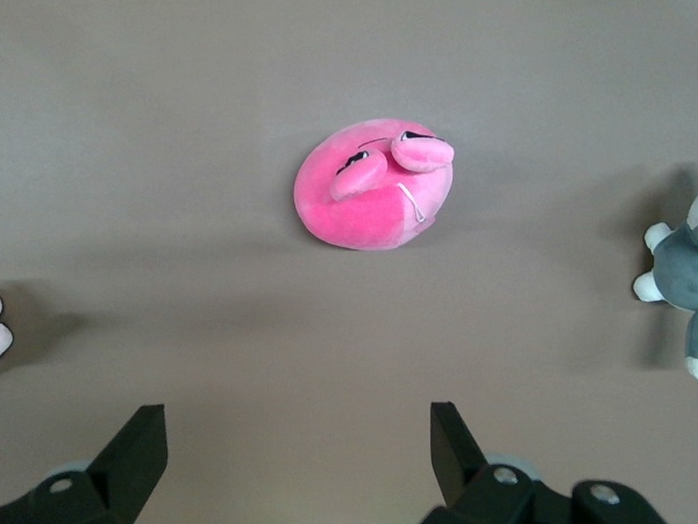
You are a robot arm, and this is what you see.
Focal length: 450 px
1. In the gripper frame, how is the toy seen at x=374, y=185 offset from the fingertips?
It's 5.9 cm right, 8.6 cm up and 29.6 cm forward.
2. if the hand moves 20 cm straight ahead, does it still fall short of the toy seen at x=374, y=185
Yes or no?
Yes.
